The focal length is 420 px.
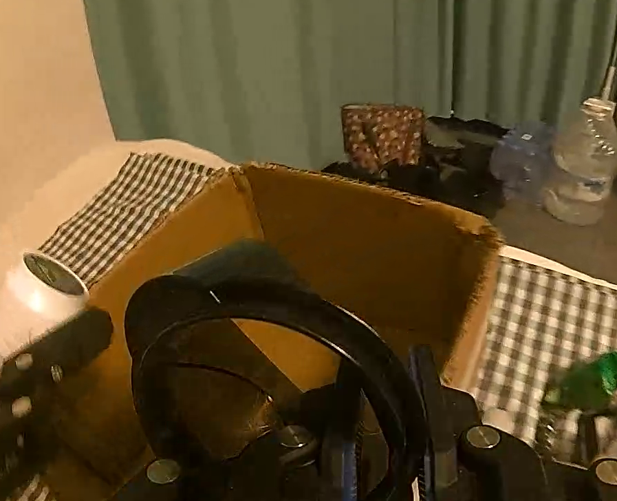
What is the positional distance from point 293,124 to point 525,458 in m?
1.28

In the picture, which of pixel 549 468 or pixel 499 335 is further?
pixel 499 335

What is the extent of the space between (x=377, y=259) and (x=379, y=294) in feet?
0.13

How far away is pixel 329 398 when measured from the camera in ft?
0.31

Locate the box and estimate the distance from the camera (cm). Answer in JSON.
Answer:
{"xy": [373, 230], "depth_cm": 30.4}

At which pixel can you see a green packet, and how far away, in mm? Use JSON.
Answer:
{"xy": [600, 374], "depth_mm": 255}

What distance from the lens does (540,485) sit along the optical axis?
56mm

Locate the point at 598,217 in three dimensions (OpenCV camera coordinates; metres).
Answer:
(1.056, -0.123, 1.296)

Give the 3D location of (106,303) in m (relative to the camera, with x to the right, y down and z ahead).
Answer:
(-0.137, 0.035, 0.260)

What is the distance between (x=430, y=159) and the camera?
145.2 centimetres

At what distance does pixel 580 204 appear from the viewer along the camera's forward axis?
126.0cm

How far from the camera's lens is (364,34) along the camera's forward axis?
1.42m

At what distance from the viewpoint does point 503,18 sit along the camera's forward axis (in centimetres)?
155.1

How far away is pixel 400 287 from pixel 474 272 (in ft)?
0.22

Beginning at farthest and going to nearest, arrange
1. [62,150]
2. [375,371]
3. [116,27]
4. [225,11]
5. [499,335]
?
[225,11] → [116,27] → [62,150] → [499,335] → [375,371]

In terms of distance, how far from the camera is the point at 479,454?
0.07 meters

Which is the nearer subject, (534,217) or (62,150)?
(62,150)

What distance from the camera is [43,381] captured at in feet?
0.37

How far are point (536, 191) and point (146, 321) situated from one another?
5.124ft

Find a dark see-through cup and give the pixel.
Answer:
(222,389)
